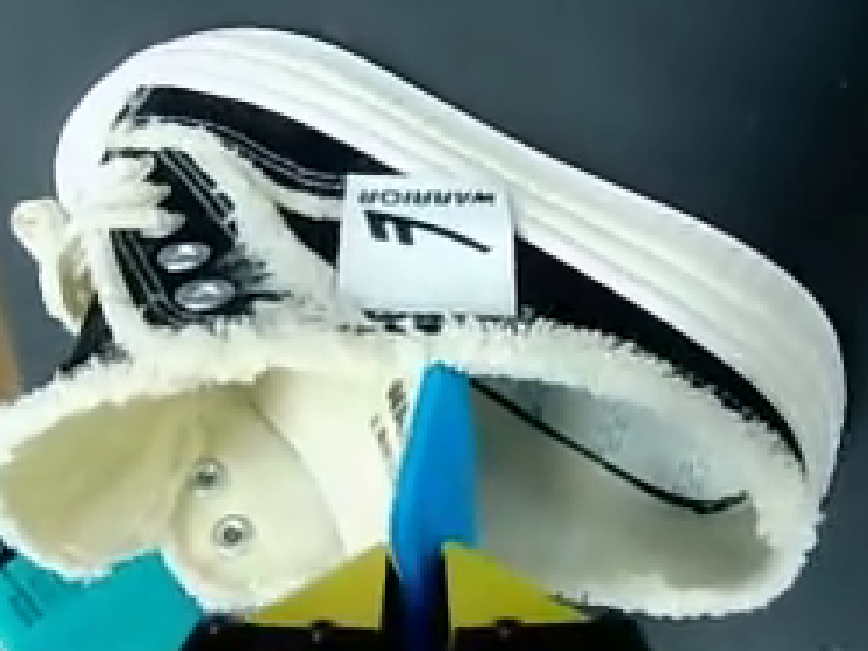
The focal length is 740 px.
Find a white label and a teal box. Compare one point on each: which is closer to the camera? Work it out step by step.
White label: pixel (421, 239), depth ≈ 14.5 cm
Teal box: pixel (89, 642), depth ≈ 41.7 cm
Depths: 14.5 < 41.7
Closer to the camera: white label
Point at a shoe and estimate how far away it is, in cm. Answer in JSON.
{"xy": [211, 432], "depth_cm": 18.3}
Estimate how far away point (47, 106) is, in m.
0.347
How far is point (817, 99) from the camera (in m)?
0.130
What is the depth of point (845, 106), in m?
0.127
